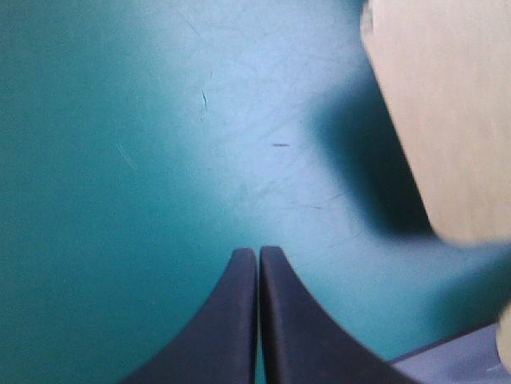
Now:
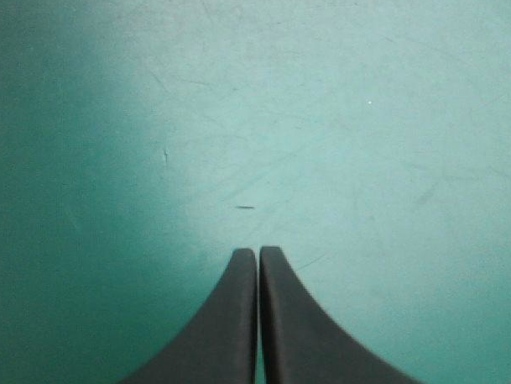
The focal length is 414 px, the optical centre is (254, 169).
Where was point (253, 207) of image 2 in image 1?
[288, 145]
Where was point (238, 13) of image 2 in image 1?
out of view
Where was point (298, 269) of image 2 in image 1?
[330, 199]
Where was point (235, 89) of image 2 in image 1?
[267, 33]
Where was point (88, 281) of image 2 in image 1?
[143, 212]
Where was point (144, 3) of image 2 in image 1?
out of view
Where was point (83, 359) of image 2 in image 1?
[143, 277]
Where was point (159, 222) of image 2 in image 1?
[202, 159]
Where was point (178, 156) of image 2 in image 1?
[216, 99]
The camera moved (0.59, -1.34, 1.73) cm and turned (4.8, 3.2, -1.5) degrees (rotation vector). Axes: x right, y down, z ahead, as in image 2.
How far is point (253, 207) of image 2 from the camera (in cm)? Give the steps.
In image 1: (288, 145)
Lens distortion: small
With the camera's turn undone = (288, 145) rotated by (-4.8, -3.2, 1.5) degrees = (265, 180)
Parallax in y = 180 - 207 = -27 px
Pixels from centre = 180 - 169 = 11 px
Depth = (focal length * move down - pixels from centre * move ahead) / parallax = (414 * (-1.34) - 11 * 1.73) / (-27) = (-554.76 - 19.03) / (-27) = -573.79 / (-27) = 21.3 cm
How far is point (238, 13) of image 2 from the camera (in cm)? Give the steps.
In image 1: out of view, so can't triangulate
Estimated depth: about 23.4 cm
